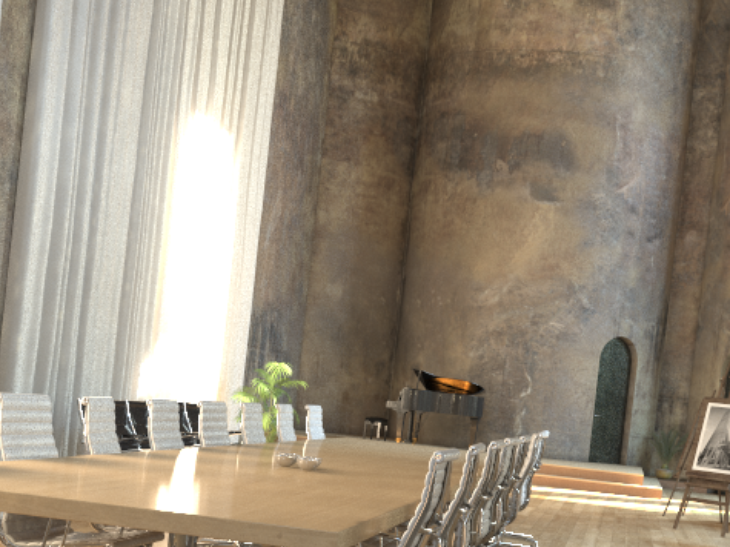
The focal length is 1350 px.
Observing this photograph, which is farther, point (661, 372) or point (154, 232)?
point (661, 372)

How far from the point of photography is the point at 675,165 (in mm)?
24783

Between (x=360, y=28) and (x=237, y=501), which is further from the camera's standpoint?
(x=360, y=28)

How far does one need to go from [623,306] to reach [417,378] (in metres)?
3.94

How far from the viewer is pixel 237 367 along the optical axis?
20160mm

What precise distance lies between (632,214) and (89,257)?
1220 cm

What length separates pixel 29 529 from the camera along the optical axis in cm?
570

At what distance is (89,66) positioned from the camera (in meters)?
14.3

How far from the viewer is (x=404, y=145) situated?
25.8 metres

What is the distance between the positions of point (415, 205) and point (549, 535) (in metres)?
13.6

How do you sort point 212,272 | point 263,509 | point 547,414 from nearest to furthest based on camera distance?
point 263,509, point 212,272, point 547,414

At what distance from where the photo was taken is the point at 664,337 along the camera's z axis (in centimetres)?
2490

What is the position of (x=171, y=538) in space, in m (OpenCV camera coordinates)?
(-0.72, 0.99, 5.01)

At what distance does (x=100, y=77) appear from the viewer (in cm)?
1438

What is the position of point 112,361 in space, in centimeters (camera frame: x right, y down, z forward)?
(-284, 102, 1547)

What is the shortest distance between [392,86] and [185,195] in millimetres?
9039

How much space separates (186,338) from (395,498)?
1236cm

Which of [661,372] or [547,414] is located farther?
[661,372]

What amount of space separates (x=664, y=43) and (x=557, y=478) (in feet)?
27.8

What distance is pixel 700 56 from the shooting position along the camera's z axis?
2540cm

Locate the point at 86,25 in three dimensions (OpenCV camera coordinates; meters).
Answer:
(-2.73, -2.42, 13.97)

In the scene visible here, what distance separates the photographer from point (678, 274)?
2505 cm

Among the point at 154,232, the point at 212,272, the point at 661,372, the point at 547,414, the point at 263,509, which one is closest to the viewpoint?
the point at 263,509
